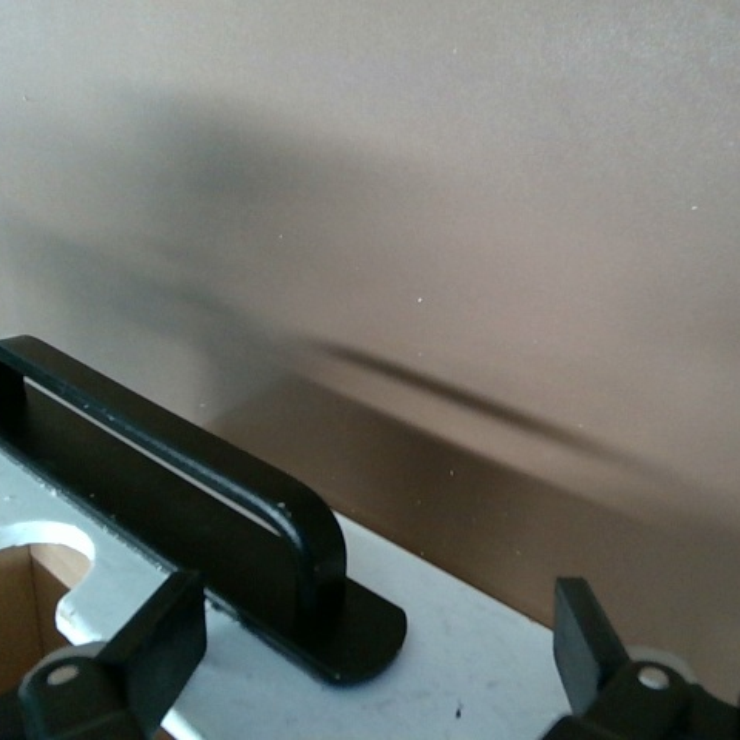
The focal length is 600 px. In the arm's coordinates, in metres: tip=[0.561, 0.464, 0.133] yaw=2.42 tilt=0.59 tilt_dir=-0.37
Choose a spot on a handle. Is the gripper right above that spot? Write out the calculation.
Handle: pixel (285, 504)
Where the gripper would land: (550, 431)
Offset right in the picture ≈ -0.022 m
Offset up in the picture ≈ 0.026 m, after correcting for the viewing angle (in raw pixels, the point is below the landing spot)
Picture right, in the arm's axes = (cos(yaw), sin(yaw)) = (cos(2.42), sin(2.42)) = (-0.751, 0.661)
Picture up, in the arm's axes = (-sin(yaw), cos(yaw)) = (-0.661, -0.751)
Move = offset right * picture right + offset up * picture up = -0.022 * (-0.751, 0.661) + 0.026 * (-0.661, -0.751) = (-0.001, -0.034) m
Target = tip + move = (0.561, 0.464) + (-0.001, -0.034) = (0.560, 0.430) m
Distance to move = sqrt((-0.001)^2 + (-0.034)^2) = 0.034 m
Lined up (within 0.02 m)? 0.034 >= 0.02, so no
